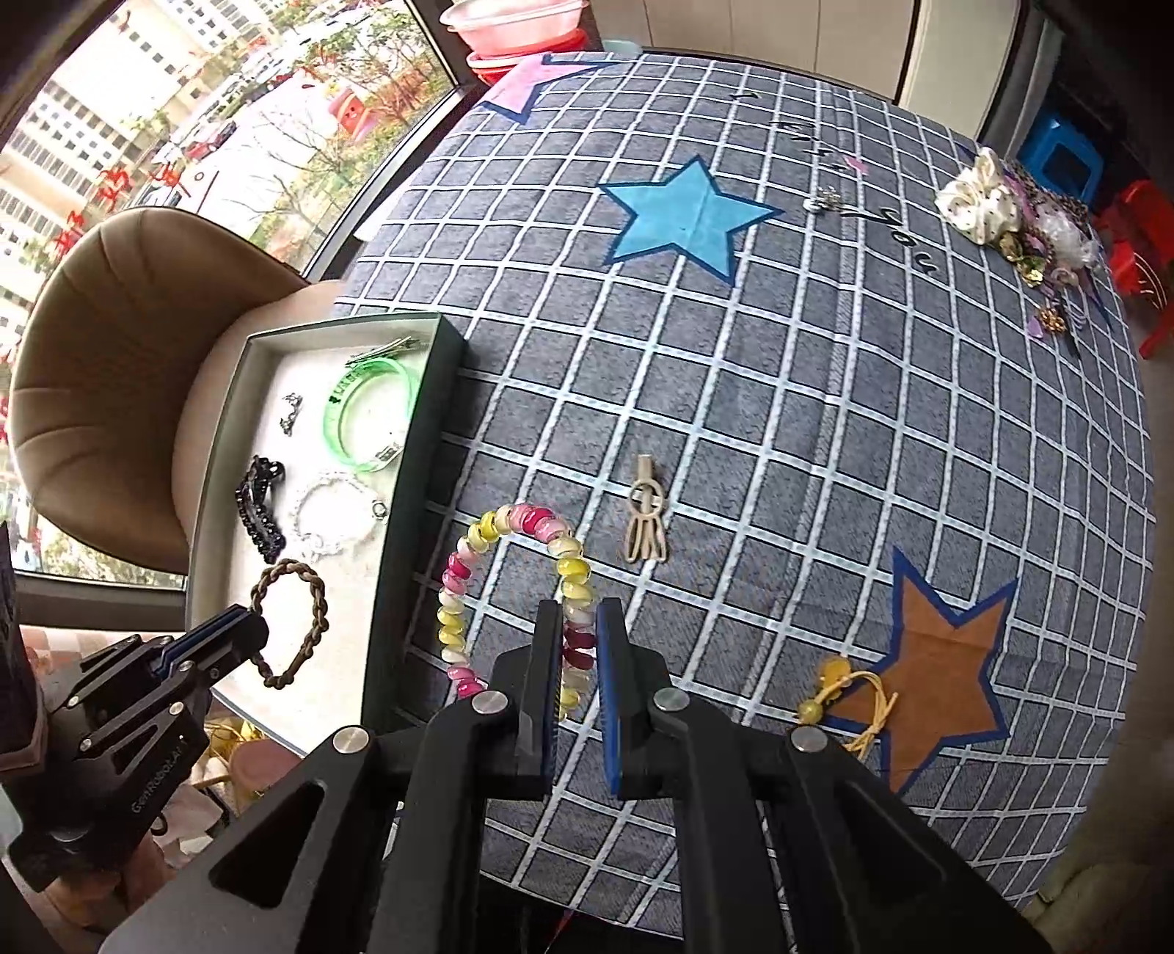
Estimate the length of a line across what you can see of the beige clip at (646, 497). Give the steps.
True size: about 5.6 cm
Edges: (646, 454), (646, 562)
Size in pixels = 562 - 454 = 108 px
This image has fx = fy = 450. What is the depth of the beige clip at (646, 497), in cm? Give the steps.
Distance from the camera = focal length * true size / size in pixels = 450 * 5.6 / 108 = 23.3 cm
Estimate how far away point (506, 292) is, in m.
0.280
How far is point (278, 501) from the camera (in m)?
0.290
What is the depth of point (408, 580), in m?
0.255
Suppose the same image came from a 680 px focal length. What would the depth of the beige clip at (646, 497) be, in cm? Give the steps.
Distance from the camera = focal length * true size / size in pixels = 680 * 5.6 / 108 = 35.3 cm
